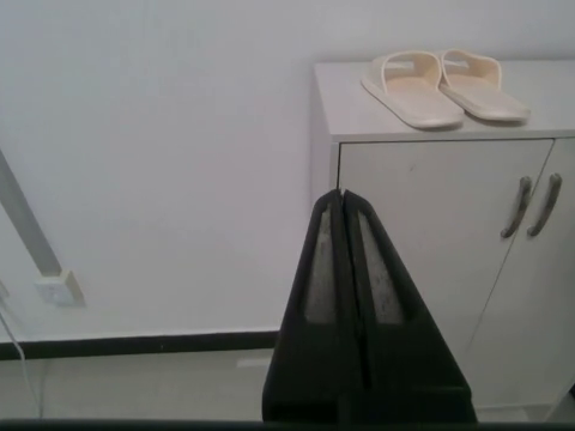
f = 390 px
The range from the camera to the white cabinet at pixel [431, 240] is 555 mm.
Of point [516, 133] and point [167, 401], the shallower in depth is point [516, 133].
The depth of point [132, 382] minus the depth of point [550, 120] comes out to 609 mm.
Straight-line distance, the white cabinet at pixel [431, 240] to point [550, 120]: 219 mm.
Point [211, 327] has a depth from the camera of 1115 mm.
